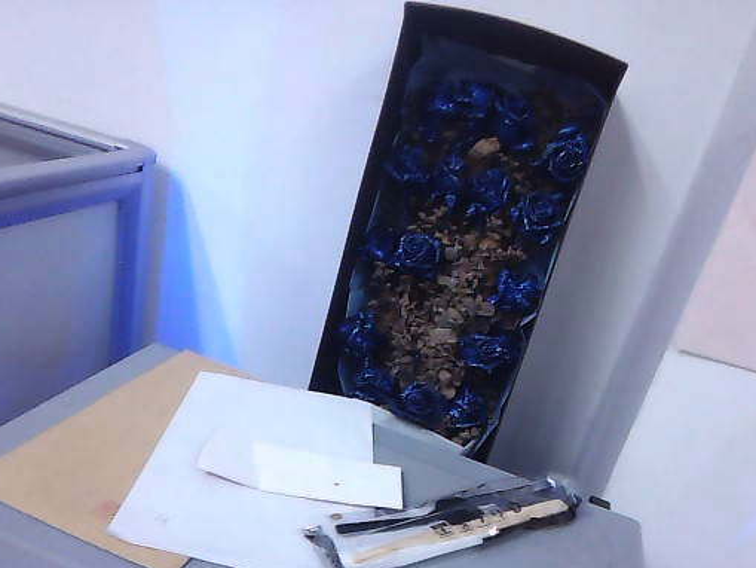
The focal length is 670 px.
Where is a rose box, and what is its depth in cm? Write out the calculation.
Pixel: (471, 223)
Opposite edges: (359, 193), (555, 260)
Apparent size = √((555 − 359)² + (260 − 193)²) = 207 px
True size ≈ 21.1 cm
Distance = focal length × true size ÷ apparent size = 670 × 21.1 ÷ 207 = 68.3 cm
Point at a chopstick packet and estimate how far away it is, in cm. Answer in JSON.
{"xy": [450, 521], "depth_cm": 46.7}
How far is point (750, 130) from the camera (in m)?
0.555
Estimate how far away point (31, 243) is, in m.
0.666
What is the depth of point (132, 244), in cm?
81.5
